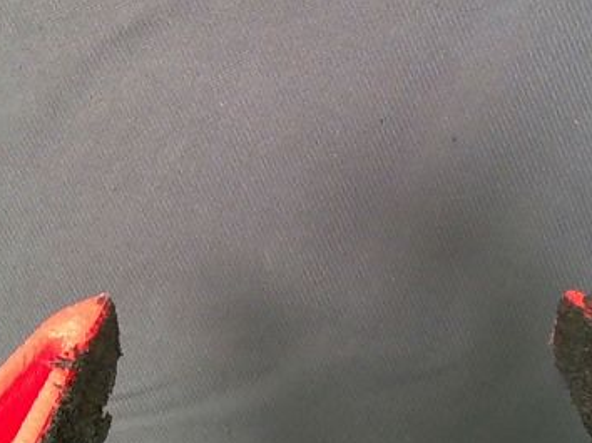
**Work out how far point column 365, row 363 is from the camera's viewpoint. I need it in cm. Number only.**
17.0

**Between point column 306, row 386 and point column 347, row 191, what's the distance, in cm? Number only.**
5.3

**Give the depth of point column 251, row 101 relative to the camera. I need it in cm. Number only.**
15.5

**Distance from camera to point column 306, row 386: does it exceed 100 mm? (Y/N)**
Y.

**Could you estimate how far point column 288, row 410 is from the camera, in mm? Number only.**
174

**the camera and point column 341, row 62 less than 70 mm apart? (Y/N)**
N.

